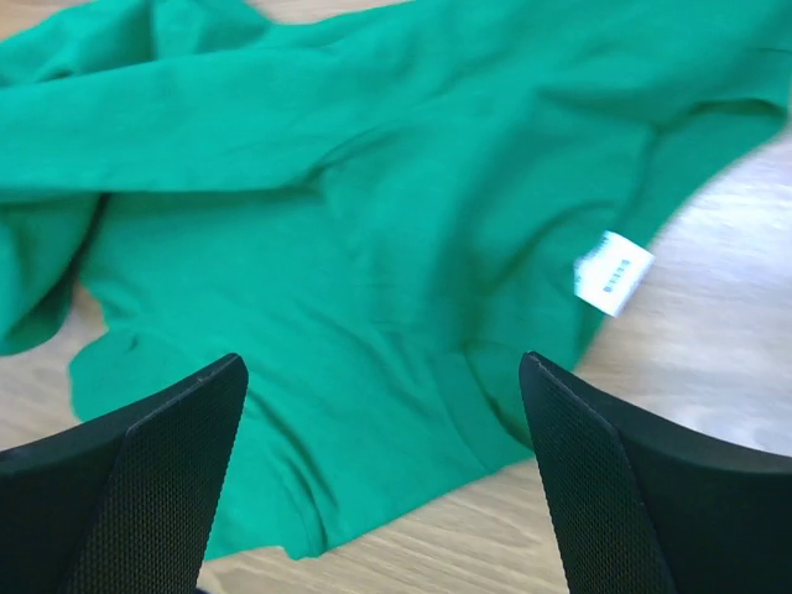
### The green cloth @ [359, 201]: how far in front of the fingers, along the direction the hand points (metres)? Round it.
0.11 m

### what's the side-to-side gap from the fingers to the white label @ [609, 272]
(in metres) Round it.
0.10 m right

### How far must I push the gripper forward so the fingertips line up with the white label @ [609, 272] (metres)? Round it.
0.06 m

